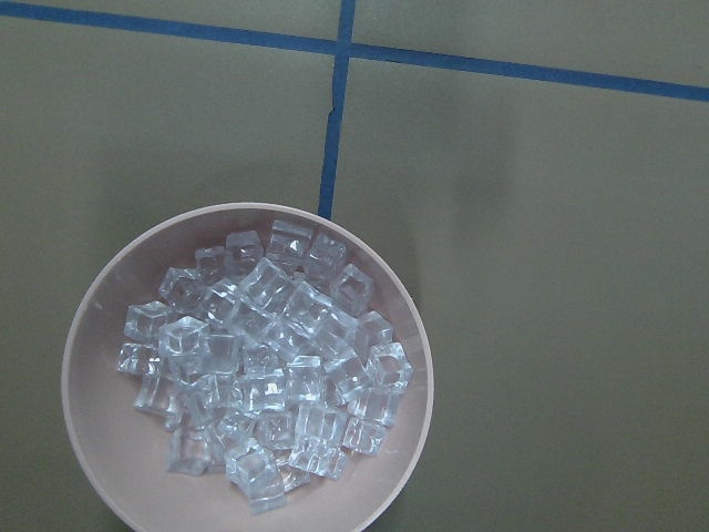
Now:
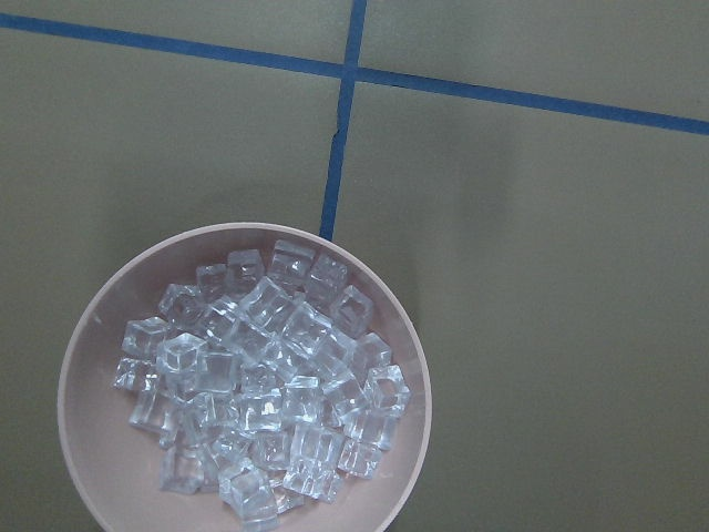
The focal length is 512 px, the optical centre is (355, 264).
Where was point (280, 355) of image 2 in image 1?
[282, 335]
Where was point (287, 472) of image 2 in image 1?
[292, 451]
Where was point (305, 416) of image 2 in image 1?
[308, 395]
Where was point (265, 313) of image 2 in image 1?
[265, 293]
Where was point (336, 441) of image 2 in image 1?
[340, 419]
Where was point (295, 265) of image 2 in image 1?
[293, 245]
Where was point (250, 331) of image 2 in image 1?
[251, 313]
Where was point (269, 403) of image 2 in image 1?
[273, 384]
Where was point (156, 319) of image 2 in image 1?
[157, 303]
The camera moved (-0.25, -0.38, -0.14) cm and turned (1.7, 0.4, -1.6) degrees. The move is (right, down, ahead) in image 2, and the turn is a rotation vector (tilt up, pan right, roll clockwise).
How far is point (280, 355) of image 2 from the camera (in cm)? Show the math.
In image 1: (282, 335)
Lens distortion: small
With the camera's turn undone = (282, 335) rotated by (-1.7, -0.4, 1.6) degrees = (276, 348)
Parallax in y = 348 − 355 = -7 px, too small to triangulate
Estimated depth ≈ 31.5 cm
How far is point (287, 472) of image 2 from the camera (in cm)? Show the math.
In image 1: (292, 451)
Lens distortion: small
With the camera's turn undone = (292, 451) rotated by (-1.7, -0.4, 1.6) degrees = (282, 467)
Parallax in x = 282 − 287 = -5 px, too small to triangulate
Estimated depth ≈ 32.1 cm
